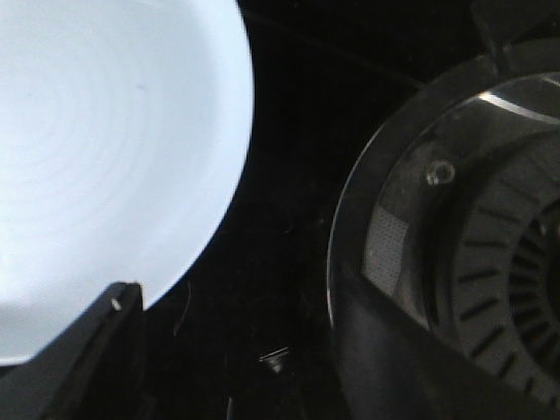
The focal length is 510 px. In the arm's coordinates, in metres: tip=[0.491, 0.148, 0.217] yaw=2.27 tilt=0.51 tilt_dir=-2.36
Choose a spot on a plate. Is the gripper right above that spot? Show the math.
Plate: pixel (77, 77)
Spot straight below the gripper: (248, 289)
Offset right in the picture ~ -0.066 m
Offset up in the picture ~ 0.085 m
Picture right, in the arm's axes = (cos(yaw), sin(yaw)) = (cos(2.27), sin(2.27)) = (-0.644, 0.765)
Picture up, in the arm's axes = (-sin(yaw), cos(yaw)) = (-0.765, -0.644)
Move = offset right * picture right + offset up * picture up = -0.066 * (-0.644, 0.765) + 0.085 * (-0.765, -0.644) = (-0.023, -0.105) m
Goal = tip + move = (0.491, 0.148) + (-0.023, -0.105) = (0.468, 0.043) m
Distance to move = sqrt((-0.023)**2 + (-0.105)**2) = 0.107 m
Lined up (within 0.02 m)? 0.107 >= 0.02, so no
